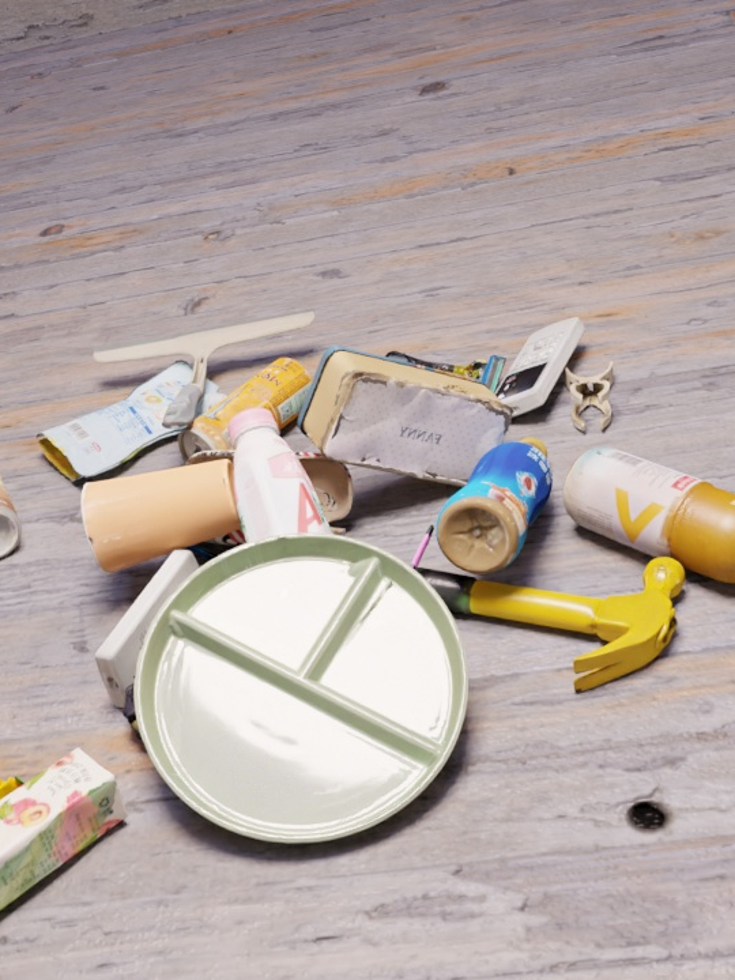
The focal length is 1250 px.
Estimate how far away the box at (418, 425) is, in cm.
106.4
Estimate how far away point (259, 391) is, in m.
1.185
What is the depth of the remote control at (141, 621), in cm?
98.4
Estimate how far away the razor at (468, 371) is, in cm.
125.2
